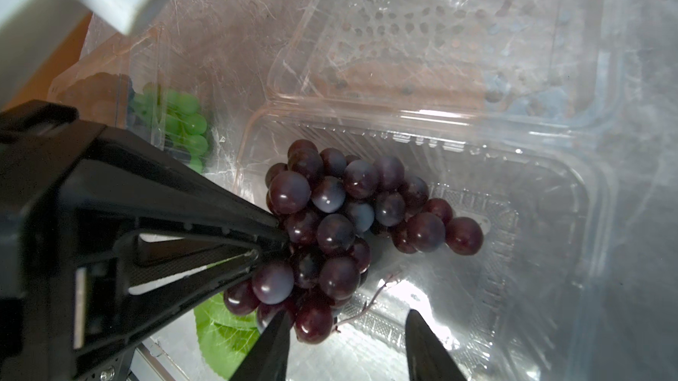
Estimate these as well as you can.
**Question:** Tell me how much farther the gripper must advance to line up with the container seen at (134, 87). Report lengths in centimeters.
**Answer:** 15.0

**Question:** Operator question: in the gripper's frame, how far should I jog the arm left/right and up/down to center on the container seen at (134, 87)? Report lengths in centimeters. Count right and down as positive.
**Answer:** (-17.2, -5.6)

